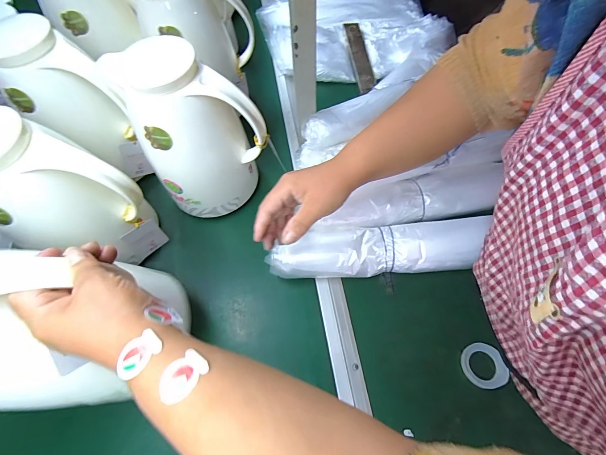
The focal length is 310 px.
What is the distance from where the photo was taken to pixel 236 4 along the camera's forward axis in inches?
19.70

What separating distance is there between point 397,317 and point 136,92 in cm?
46.1

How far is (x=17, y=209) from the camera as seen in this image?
0.35m

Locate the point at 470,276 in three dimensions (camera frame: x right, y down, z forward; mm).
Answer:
(254, 75, 472)

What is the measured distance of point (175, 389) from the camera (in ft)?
0.63

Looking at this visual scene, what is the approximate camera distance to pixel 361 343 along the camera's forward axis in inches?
18.02

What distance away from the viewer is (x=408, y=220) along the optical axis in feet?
1.67

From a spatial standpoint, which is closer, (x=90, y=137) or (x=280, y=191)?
(x=280, y=191)

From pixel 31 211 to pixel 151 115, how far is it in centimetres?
17.6

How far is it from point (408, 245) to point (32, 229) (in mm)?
491

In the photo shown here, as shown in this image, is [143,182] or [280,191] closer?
[280,191]

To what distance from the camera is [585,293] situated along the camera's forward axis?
17.9 centimetres

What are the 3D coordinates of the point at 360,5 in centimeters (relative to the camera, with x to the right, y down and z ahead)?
(15.1, -58.3, 82.0)

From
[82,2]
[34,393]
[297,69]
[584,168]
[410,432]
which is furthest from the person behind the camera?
[82,2]

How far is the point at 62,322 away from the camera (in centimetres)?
21.2

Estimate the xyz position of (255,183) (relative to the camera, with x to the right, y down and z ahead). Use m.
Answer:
(-0.083, -0.077, 0.547)

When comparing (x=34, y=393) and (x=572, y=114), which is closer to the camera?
(x=572, y=114)

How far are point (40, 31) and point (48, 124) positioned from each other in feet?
0.39

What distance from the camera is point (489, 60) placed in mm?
307

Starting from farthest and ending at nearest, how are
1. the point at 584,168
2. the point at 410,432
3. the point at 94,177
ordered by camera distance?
1. the point at 410,432
2. the point at 94,177
3. the point at 584,168

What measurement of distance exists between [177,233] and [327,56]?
49.6 cm

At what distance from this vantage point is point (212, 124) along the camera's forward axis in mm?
422

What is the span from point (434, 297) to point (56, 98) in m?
0.62
